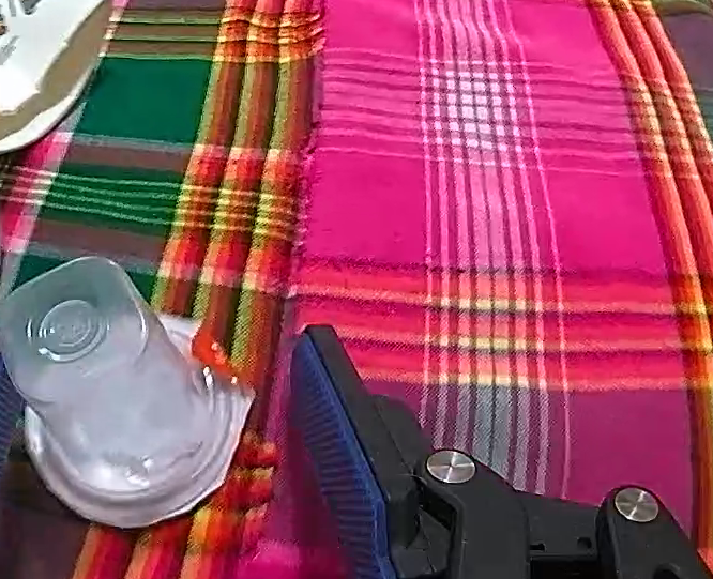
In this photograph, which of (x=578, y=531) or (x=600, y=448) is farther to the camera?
(x=600, y=448)

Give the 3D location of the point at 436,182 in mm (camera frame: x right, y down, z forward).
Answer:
(21, -26, 167)

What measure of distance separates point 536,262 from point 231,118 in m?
0.090

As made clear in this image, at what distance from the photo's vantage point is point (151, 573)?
11.6 cm

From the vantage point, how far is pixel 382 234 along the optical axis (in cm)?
15.8

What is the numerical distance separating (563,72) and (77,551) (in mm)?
181

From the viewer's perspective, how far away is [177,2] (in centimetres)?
20.2

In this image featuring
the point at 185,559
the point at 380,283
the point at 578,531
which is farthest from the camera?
the point at 380,283

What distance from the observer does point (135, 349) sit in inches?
3.99

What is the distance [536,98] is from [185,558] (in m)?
0.150

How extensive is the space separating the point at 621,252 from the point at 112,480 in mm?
129

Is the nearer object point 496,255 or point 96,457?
point 96,457

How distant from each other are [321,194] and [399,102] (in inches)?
1.60

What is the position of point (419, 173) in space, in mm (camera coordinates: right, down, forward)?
(17, -29, 168)

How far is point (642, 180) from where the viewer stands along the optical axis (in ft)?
0.567

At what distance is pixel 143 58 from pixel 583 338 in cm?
15.0

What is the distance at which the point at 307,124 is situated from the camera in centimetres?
17.3

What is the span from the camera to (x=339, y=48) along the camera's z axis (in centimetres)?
18.8

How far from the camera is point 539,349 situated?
0.481 ft

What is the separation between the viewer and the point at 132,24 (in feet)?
0.641

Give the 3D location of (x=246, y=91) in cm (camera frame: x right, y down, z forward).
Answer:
(-3.0, -5.6, 18.0)

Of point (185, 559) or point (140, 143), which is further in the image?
point (140, 143)

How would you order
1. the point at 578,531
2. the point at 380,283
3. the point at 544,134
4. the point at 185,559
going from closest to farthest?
1. the point at 578,531
2. the point at 185,559
3. the point at 380,283
4. the point at 544,134
